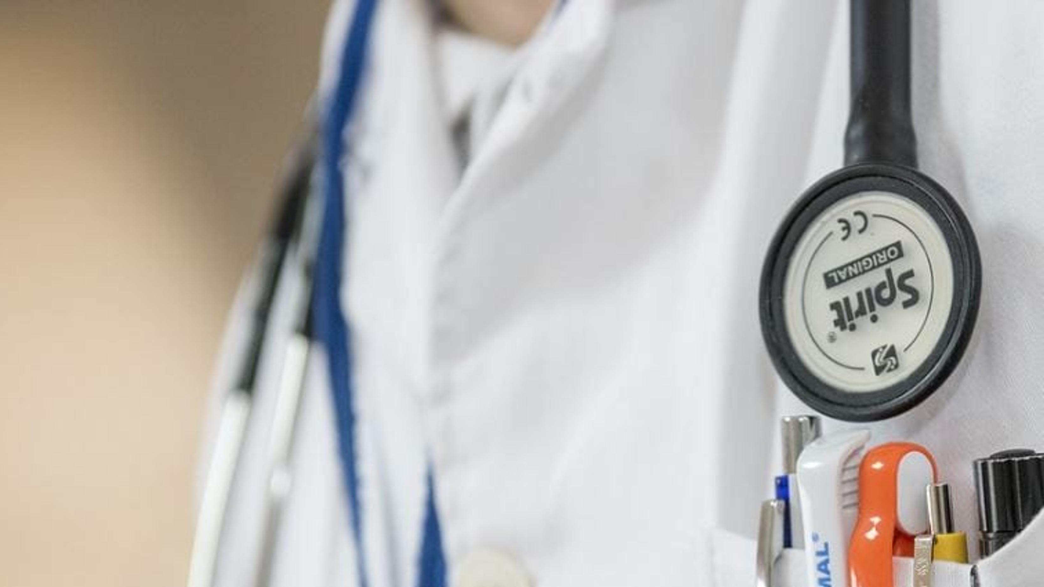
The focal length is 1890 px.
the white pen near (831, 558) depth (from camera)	12.6 inches.
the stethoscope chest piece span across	1.8 inches.
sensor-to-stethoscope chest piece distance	13.1 inches.
